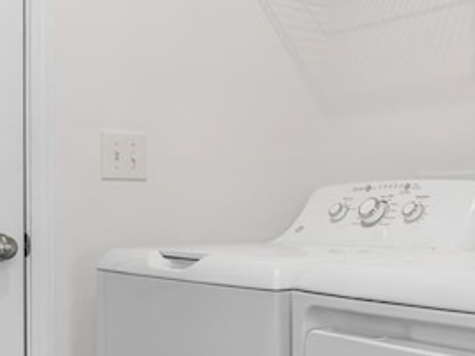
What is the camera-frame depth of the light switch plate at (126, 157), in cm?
209.4
